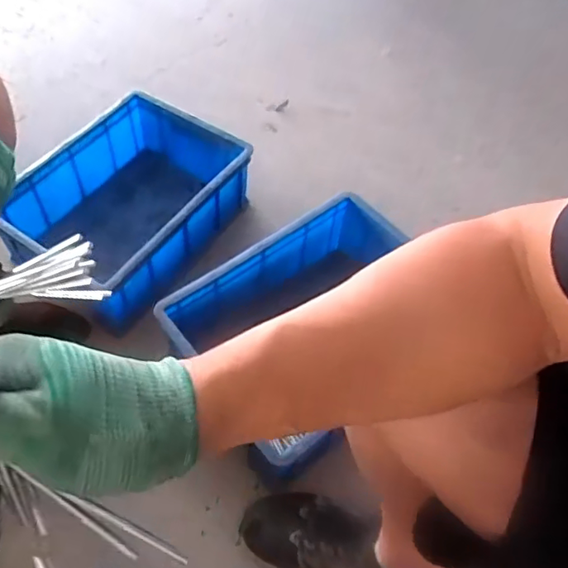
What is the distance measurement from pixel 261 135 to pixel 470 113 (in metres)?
0.47

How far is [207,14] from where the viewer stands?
1.58 m

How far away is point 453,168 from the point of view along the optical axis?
121.6cm

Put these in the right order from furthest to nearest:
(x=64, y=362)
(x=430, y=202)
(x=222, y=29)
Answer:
1. (x=222, y=29)
2. (x=430, y=202)
3. (x=64, y=362)

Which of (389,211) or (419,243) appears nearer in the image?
(419,243)

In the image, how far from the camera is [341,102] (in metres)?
1.33

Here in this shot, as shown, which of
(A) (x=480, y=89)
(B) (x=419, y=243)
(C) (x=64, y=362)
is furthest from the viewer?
(A) (x=480, y=89)

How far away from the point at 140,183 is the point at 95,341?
0.38m

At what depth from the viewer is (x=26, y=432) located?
20.6 centimetres

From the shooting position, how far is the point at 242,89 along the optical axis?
1.38 meters

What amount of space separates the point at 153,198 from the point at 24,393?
0.95 metres

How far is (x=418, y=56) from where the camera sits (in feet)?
5.25

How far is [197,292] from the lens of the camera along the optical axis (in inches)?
33.07

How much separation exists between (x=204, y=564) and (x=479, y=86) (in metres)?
1.14

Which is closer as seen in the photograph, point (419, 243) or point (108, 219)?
point (419, 243)

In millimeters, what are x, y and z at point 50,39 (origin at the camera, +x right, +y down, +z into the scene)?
(-654, -684, 1497)

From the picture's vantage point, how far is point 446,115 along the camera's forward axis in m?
1.27

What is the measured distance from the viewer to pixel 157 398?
0.791 ft

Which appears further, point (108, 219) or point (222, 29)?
point (222, 29)

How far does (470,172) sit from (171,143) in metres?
0.64

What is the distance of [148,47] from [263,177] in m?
0.52

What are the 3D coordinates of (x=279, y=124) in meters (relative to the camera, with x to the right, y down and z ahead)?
(-0.012, -0.368, 1.277)

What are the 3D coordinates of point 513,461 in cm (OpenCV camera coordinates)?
(15.4, 12.0, 38.6)
